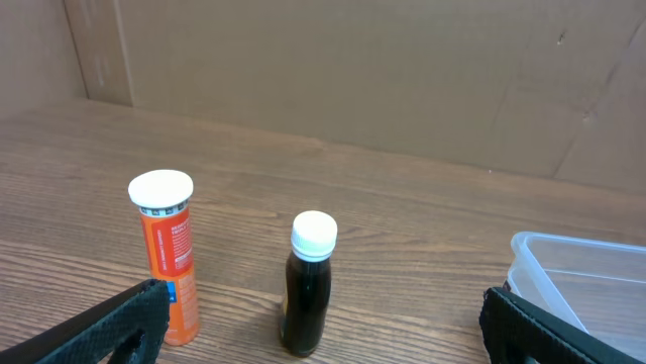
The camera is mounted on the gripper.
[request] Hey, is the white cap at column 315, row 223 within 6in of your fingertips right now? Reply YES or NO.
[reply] YES
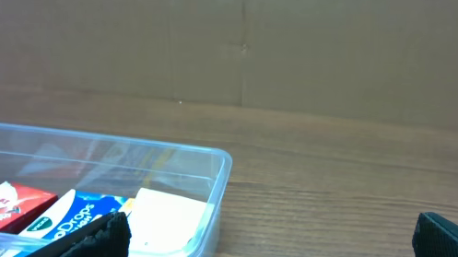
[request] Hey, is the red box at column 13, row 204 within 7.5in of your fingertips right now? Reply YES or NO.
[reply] NO
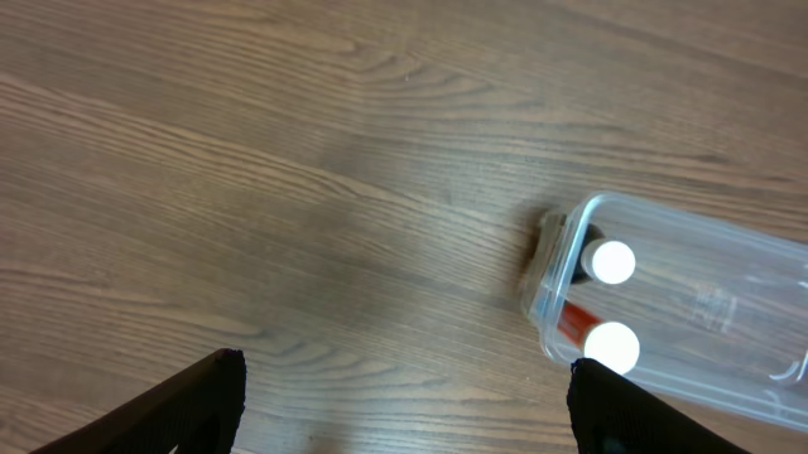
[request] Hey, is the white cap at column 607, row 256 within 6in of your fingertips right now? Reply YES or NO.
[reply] NO
